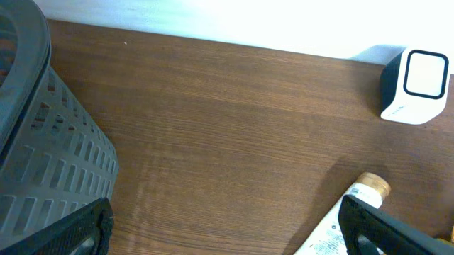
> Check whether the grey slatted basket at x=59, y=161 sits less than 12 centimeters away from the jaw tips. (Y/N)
N
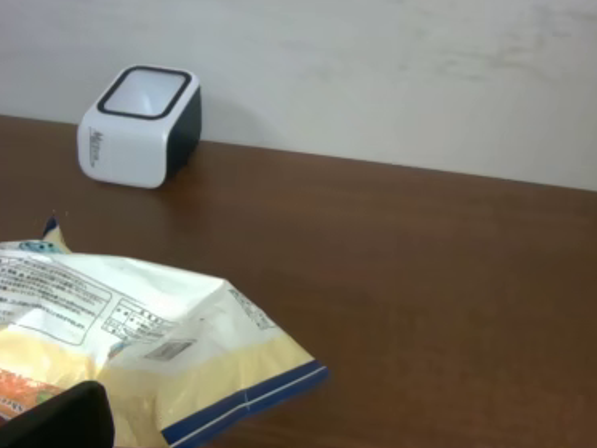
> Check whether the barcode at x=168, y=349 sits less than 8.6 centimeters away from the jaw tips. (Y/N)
N
